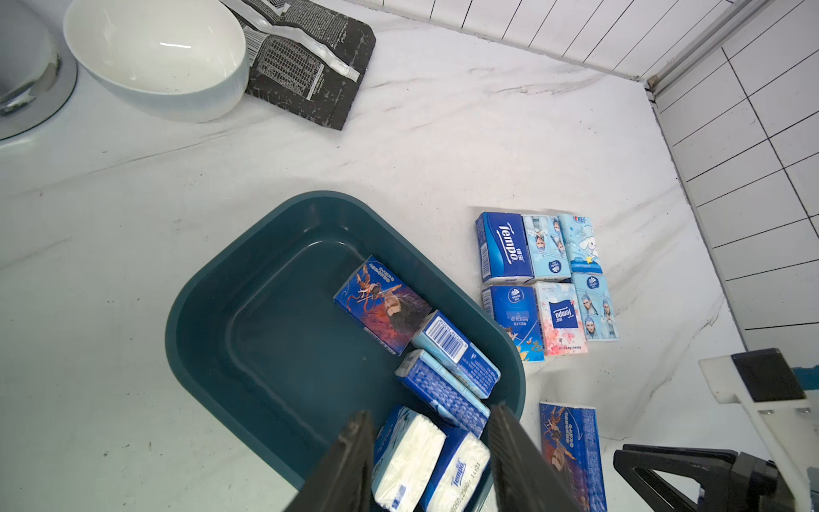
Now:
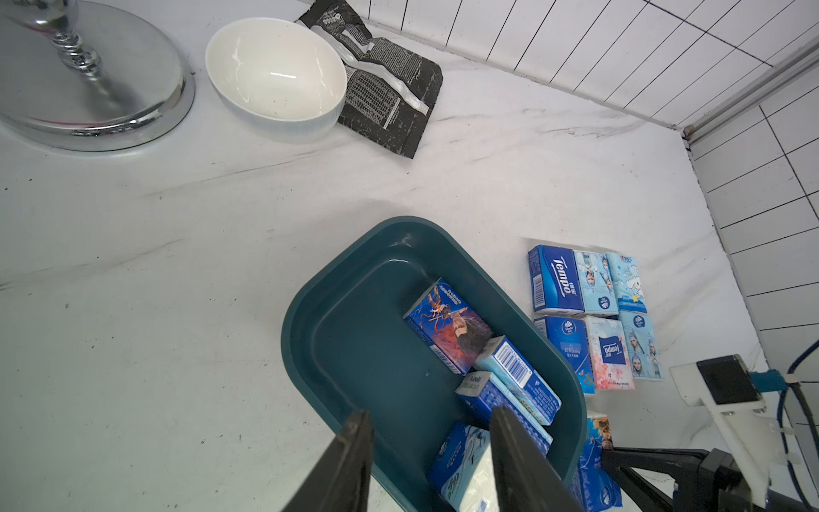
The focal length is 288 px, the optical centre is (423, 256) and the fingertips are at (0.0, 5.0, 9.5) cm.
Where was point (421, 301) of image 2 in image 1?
[348, 282]
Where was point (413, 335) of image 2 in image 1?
[346, 318]
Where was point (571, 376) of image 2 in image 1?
[510, 346]
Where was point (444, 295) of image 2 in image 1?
[374, 274]
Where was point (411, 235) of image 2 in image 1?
[334, 212]
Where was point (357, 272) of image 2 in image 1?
[279, 257]
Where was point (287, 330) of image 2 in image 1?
[173, 326]
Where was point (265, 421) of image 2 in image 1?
[180, 424]
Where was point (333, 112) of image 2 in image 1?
[231, 82]
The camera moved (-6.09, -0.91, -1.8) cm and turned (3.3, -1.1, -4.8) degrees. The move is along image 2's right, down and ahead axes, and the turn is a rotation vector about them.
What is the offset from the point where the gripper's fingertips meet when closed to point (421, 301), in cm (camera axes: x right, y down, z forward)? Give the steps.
Same point in image 1: (348, 282)
Lens distortion: small
Without the rotation = (348, 282) rotated by (-3.3, 1.1, 4.8) degrees = (351, 292)
Disparity in x = 351 - 421 = -70 px
Pixels from centre = 351 - 423 = -72 px
Depth = (focal length * move right - pixels from centre * move ahead) / disparity = (288 * (-6.09) - (-72) * (-1.8)) / (-70) = (-1753.92 - 129.6) / (-70) = -1883.52 / (-70) = 26.9 cm
Right of the camera ~ -0.2 cm
Down from the camera ~ 3.9 cm
From the fingertips = (right, down, depth) - fingertips = (-0.2, 3.9, 26.9) - (0.0, 5.0, 9.5) = (-0.2, -1.1, 17.4) cm
If I closed now, would that point be between the fingertips? no
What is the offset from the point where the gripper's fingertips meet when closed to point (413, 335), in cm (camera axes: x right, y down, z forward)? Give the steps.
Same point in image 1: (346, 318)
Lens distortion: small
Without the rotation = (346, 318) rotated by (-3.3, 1.1, 4.8) degrees = (345, 329)
Disparity in x = 345 - 413 = -68 px
Pixels from centre = 345 - 423 = -78 px
Depth = (focal length * move right - pixels from centre * move ahead) / disparity = (288 * (-6.09) - (-78) * (-1.8)) / (-68) = (-1753.92 - 140.4) / (-68) = -1894.32 / (-68) = 27.9 cm
Right of the camera ~ -1.0 cm
Down from the camera ~ 7.1 cm
From the fingertips = (right, down, depth) - fingertips = (-1.0, 7.1, 27.9) - (0.0, 5.0, 9.5) = (-1.0, 2.1, 18.4) cm
If I closed now, would that point be between the fingertips? no
